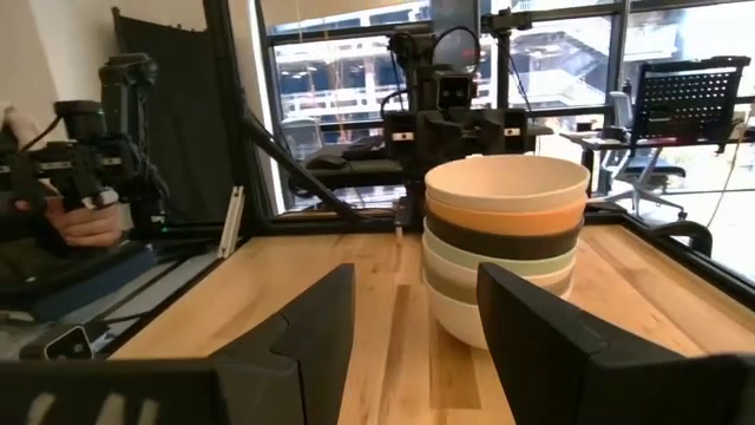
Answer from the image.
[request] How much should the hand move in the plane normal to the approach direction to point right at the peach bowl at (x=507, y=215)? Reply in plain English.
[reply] It's 82mm to the right and 47mm down.
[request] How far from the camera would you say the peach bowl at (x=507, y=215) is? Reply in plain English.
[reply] 287mm from the camera.
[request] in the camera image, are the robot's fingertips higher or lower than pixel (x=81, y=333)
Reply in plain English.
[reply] In the camera image, the robot's fingertips appear higher than pixel (x=81, y=333).
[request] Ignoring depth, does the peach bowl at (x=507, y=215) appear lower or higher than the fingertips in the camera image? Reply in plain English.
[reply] In the camera image, the peach bowl at (x=507, y=215) appears higher than the fingertips.
